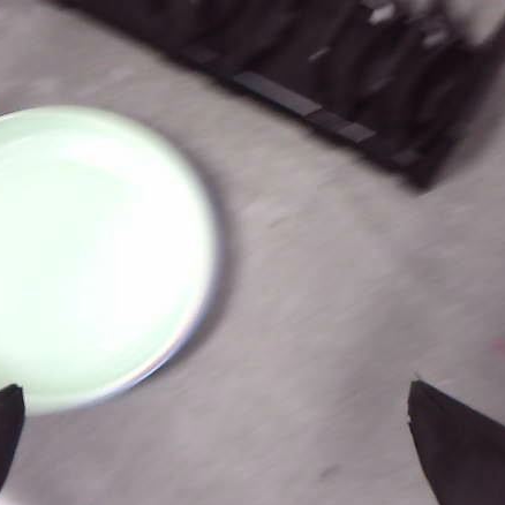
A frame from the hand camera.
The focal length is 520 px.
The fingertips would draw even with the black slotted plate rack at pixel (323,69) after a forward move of 29.6 centimetres.
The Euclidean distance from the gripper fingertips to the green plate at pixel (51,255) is 26.8 centimetres.
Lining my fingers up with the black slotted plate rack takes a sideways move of 7.7 centimetres to the right.
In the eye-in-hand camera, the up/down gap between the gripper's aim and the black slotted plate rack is 7.4 centimetres up.
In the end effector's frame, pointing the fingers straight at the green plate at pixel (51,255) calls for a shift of 11.4 centimetres to the left and 4.6 centimetres down.
